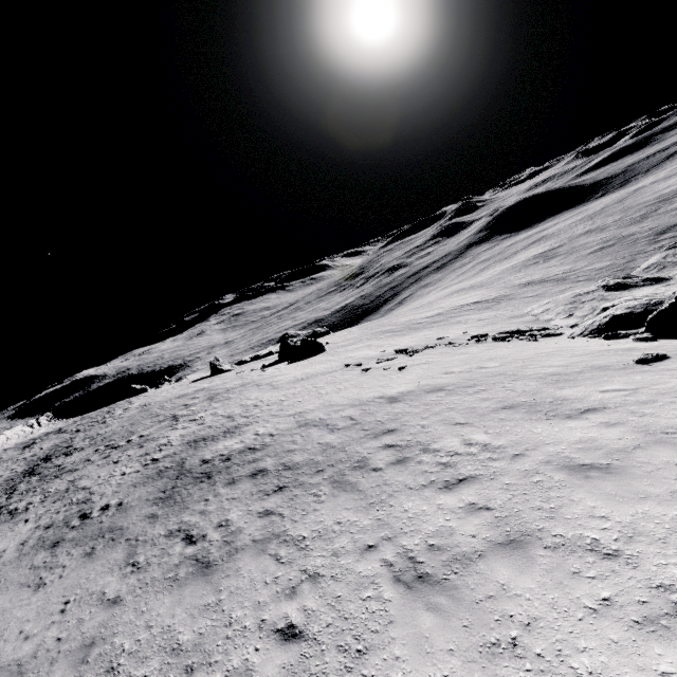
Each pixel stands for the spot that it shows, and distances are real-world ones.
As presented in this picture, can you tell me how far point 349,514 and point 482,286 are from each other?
62.3 meters

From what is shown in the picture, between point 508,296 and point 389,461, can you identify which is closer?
point 389,461

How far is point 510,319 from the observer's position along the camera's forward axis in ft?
109

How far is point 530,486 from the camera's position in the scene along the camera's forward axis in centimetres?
699

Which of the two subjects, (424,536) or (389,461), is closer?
(424,536)

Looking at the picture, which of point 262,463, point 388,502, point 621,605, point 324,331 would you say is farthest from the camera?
point 324,331

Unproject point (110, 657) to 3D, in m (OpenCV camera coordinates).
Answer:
(-4.67, 6.53, 6.93)

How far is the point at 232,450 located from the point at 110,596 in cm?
711

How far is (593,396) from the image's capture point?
9.98m

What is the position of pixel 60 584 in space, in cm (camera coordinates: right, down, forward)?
(-857, 759, 1045)

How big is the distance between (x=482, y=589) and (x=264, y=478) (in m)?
8.22

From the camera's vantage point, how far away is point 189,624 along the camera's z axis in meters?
6.94

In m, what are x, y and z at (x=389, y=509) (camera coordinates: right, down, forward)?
(1.21, 4.02, 7.96)

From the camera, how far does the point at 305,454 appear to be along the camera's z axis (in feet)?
41.0

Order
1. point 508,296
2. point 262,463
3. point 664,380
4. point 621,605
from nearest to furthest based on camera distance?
point 621,605 < point 664,380 < point 262,463 < point 508,296

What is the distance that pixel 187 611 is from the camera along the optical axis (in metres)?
7.28

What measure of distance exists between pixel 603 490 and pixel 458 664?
405 cm

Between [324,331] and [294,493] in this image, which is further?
[324,331]

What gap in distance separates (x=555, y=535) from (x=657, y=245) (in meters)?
56.0

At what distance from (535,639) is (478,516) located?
7.88 ft

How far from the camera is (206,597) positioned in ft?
24.6

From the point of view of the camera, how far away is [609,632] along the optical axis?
4070 mm

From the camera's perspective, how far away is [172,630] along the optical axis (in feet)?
22.8
